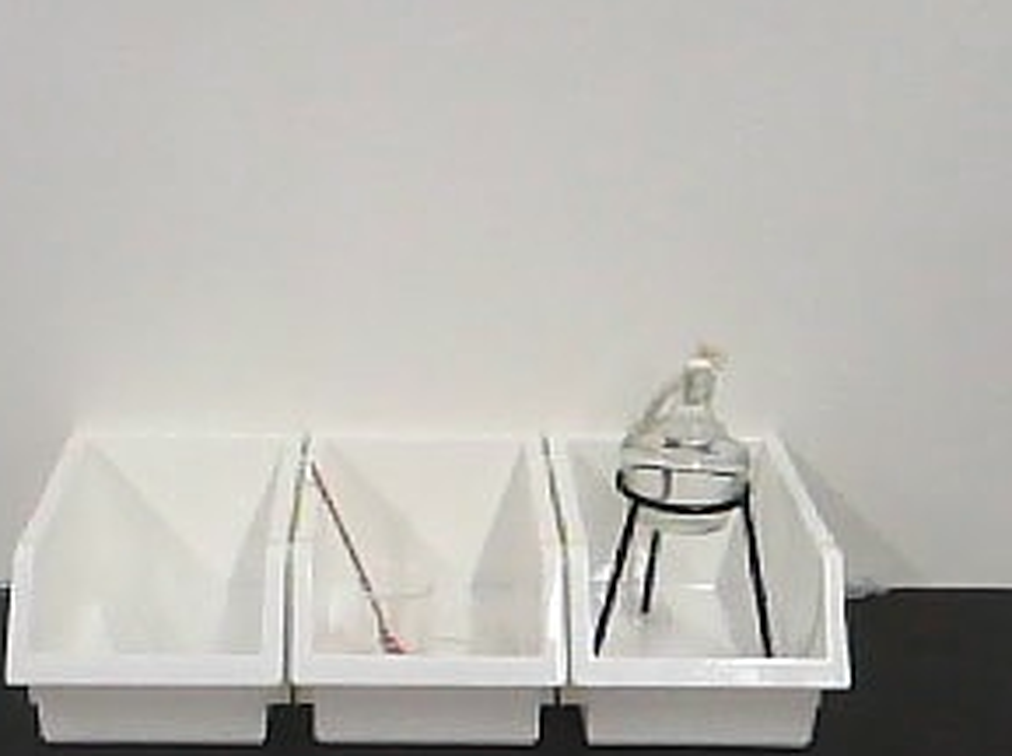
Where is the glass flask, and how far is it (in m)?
(688, 460), 1.018 m
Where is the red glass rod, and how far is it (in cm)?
(362, 568), 114.4 cm
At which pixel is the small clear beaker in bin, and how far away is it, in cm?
(369, 614), 111.4 cm
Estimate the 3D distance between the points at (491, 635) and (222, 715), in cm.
20.2
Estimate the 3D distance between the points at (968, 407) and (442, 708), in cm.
42.2
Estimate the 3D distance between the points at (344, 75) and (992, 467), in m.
0.50
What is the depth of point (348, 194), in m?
1.08
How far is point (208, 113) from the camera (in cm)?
105.7
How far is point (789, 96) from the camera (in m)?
1.05
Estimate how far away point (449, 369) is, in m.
1.12
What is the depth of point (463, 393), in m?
1.13
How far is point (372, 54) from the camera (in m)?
1.04
